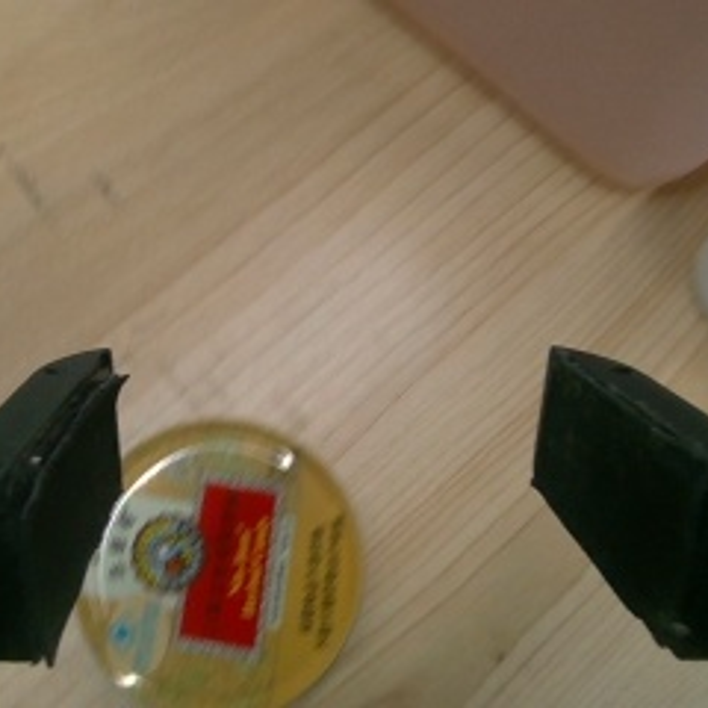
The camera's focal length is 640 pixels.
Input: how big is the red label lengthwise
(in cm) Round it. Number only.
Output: 4
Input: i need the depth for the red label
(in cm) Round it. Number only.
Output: 15
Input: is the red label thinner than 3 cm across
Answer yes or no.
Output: Yes
